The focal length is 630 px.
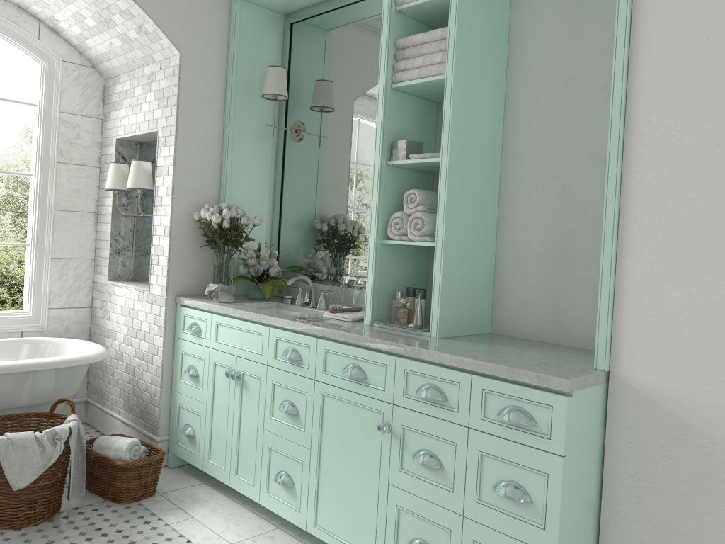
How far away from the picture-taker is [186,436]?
403cm

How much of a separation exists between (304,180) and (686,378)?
9.34ft

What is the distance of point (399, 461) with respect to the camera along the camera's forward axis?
107 inches

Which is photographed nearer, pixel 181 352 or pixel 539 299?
pixel 539 299

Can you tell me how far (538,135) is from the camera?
3115 mm

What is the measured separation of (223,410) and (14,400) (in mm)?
1225

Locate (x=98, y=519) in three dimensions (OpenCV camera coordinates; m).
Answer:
(-1.42, 1.47, 3.38)

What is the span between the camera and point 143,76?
177 inches

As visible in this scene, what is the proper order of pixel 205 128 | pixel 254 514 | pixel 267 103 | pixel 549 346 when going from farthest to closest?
1. pixel 267 103
2. pixel 205 128
3. pixel 254 514
4. pixel 549 346

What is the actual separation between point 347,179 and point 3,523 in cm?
269

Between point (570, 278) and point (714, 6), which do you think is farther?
point (570, 278)

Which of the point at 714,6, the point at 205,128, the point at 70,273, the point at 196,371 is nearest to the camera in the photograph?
the point at 714,6

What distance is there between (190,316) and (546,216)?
231 cm

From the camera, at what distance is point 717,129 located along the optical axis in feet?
7.07

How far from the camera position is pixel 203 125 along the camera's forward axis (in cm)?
427

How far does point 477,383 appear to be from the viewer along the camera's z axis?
245 cm

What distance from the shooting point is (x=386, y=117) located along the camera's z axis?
329 centimetres

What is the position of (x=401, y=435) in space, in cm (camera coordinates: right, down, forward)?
(17, 82, 273)

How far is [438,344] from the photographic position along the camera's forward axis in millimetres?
2789

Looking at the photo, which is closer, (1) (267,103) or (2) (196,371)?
(2) (196,371)

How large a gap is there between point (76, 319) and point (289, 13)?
2.86 meters

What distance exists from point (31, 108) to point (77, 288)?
5.65 metres

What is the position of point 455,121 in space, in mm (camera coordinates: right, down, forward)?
(442, -589, 2980)
